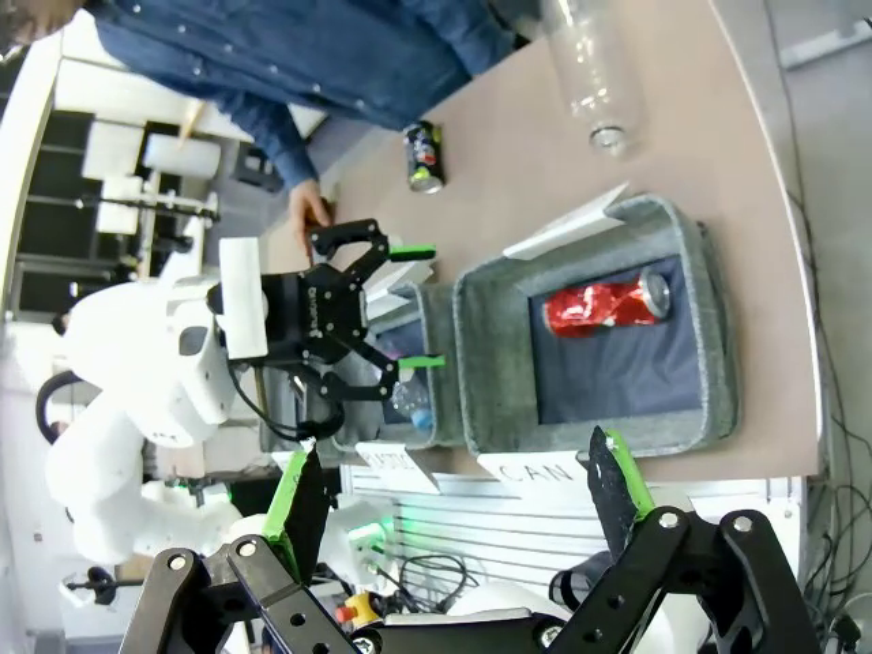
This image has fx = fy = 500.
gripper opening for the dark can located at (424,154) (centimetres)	5.6
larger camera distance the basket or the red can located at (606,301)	red can
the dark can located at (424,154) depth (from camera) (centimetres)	74.3
